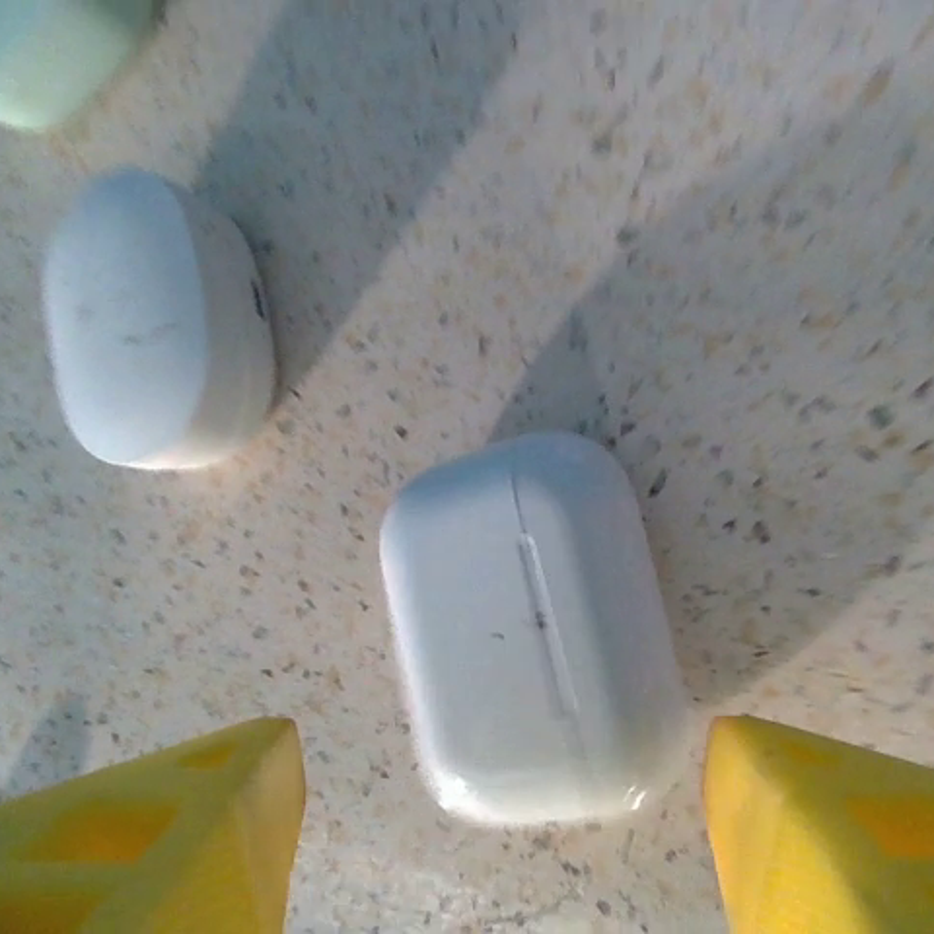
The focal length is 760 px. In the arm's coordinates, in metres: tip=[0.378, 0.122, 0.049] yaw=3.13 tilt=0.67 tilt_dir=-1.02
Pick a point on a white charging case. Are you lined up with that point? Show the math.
White charging case: pixel (534, 623)
Spot straight below the gripper: (552, 724)
Error right in the picture ≈ -0.002 m
Error up in the picture ≈ 0.014 m
Picture right, in the arm's axes = (cos(yaw), sin(yaw)) = (cos(3.13), sin(3.13)) = (-1.000, 0.012)
Picture up, in the arm's axes = (-sin(yaw), cos(yaw)) = (-0.012, -1.000)
Move = error right · picture right + error up · picture up = -0.002 · (-1.000, 0.012) + 0.014 · (-0.012, -1.000) = (0.002, -0.014) m
New position = tip + move = (0.378, 0.122) + (0.002, -0.014) = (0.380, 0.108) m
Distance to move = √(0.002² + (-0.014)²) = 0.014 m
Lined up (within 0.02 m)? 0.014 < 0.02, so yes
